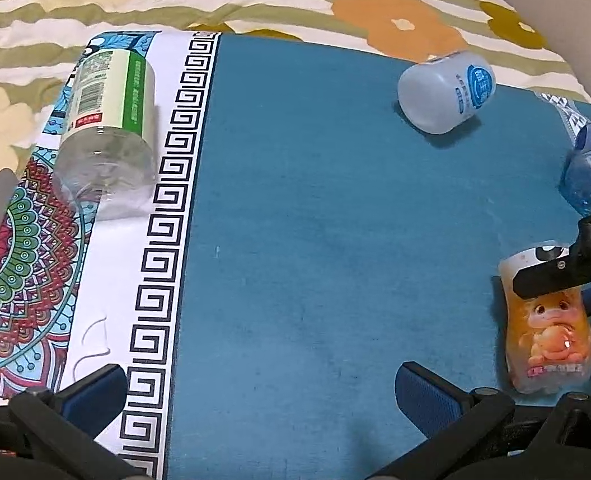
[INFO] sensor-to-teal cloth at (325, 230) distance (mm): 277
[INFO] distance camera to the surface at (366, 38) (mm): 729
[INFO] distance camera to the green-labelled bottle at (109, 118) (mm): 218
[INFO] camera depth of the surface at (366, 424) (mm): 217
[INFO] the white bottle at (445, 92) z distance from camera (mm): 295
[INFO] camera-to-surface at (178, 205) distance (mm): 268
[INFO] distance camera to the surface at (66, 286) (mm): 227
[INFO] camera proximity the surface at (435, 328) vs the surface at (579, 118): surface at (435, 328)
